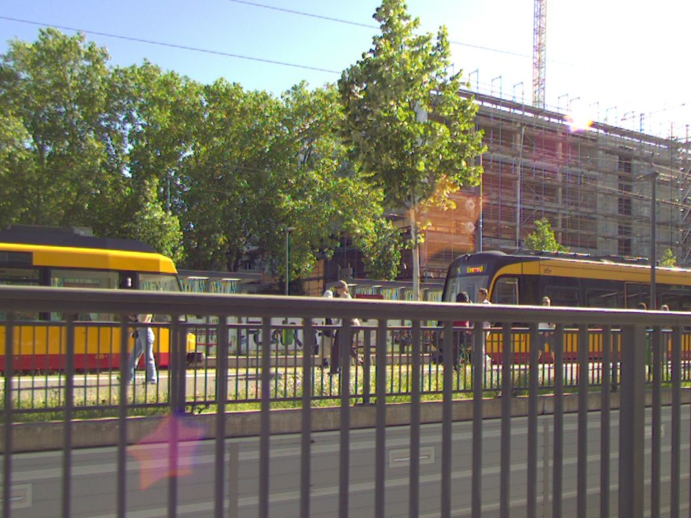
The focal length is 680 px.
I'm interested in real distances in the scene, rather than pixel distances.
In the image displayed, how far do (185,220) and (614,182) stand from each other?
46.4 meters

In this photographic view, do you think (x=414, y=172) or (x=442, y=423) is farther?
(x=414, y=172)

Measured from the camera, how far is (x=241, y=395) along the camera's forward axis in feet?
29.9

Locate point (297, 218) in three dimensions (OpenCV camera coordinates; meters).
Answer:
(-3.01, -2.38, 42.17)

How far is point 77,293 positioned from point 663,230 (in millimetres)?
79208

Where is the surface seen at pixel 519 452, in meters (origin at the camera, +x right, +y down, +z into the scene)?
(2.56, 2.74, 9.80)

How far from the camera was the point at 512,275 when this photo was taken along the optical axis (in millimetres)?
19126

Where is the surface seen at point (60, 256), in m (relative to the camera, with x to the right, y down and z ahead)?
(-6.60, -0.04, 15.65)

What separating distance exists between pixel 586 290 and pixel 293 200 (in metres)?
21.3

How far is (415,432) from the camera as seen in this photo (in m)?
8.88

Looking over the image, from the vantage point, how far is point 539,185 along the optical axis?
236 ft

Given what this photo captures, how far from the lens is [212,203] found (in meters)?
41.6

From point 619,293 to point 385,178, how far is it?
537 inches

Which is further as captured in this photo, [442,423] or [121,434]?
[442,423]

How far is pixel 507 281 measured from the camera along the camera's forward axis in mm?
21616

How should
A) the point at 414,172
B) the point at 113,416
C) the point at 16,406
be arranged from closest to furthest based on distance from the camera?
the point at 113,416, the point at 16,406, the point at 414,172

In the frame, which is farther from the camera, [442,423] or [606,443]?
[606,443]

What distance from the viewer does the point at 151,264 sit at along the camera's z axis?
16.8m

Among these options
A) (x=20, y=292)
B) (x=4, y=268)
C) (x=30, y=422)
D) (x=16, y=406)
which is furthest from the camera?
(x=4, y=268)

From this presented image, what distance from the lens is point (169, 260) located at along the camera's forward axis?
56.2 ft

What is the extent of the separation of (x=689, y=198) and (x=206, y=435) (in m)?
74.0

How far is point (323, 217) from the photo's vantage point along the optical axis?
41.7m

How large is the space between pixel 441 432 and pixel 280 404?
7.40ft
